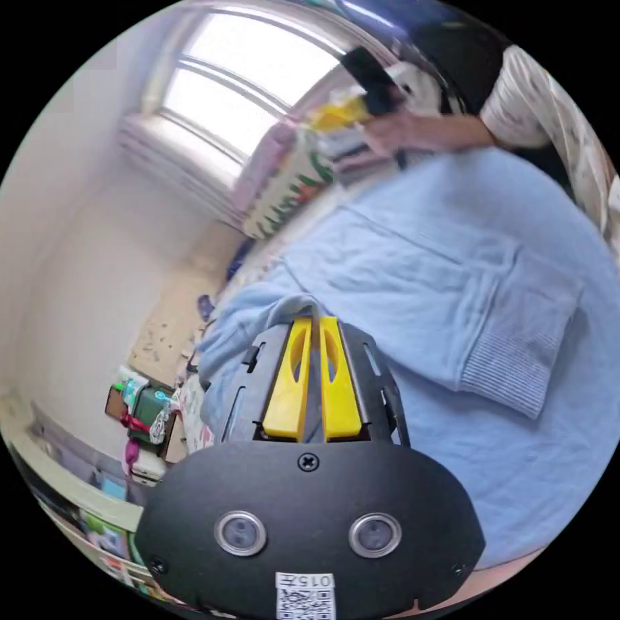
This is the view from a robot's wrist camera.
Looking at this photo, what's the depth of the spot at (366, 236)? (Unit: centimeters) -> 30.3 centimeters
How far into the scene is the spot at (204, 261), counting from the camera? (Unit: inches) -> 76.3 inches
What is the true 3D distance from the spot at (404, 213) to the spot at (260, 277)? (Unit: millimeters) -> 659 millimeters
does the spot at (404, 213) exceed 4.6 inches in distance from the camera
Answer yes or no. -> yes
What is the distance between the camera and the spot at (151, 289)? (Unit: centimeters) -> 157.9 centimeters
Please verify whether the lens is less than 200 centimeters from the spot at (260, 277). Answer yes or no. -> yes
